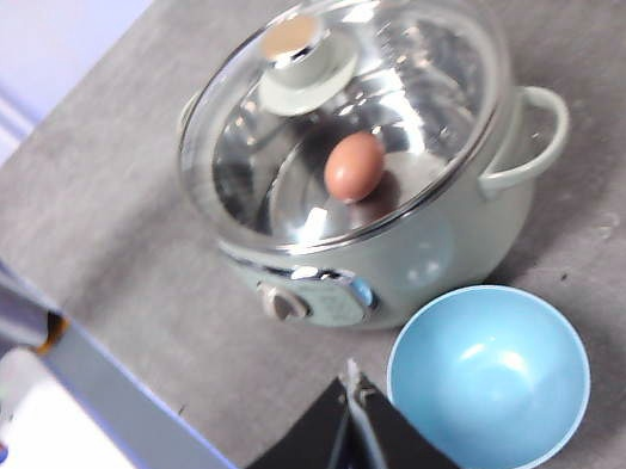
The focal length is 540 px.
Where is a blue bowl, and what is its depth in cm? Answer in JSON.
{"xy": [490, 369], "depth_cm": 37.4}
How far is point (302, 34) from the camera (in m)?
0.315
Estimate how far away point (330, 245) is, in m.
0.318
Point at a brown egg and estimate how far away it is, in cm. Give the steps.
Location: (355, 166)
Opposite edges: (336, 197), (373, 136)
Span in pixels = sqrt((373 - 336)^2 + (197 - 136)^2) = 71 px
Physical span: about 5.5 cm
Depth = focal length * physical span / span in pixels = 540 * 5.5 / 71 = 41.8 cm
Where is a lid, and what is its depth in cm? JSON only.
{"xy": [407, 72], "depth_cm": 40.6}
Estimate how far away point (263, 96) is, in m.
0.336
